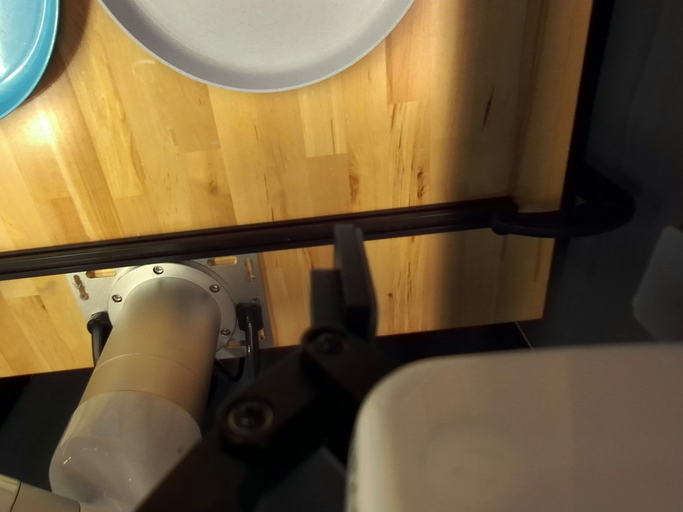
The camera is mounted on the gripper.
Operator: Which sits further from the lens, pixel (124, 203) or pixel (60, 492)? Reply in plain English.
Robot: My answer is pixel (124, 203).
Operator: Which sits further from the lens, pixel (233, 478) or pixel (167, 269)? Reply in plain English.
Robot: Looks like pixel (167, 269).
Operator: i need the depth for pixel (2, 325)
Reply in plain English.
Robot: The depth is 0.495m.
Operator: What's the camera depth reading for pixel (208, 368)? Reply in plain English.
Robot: Approximately 0.408m.
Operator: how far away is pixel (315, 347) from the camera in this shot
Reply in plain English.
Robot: Depth: 0.101m.
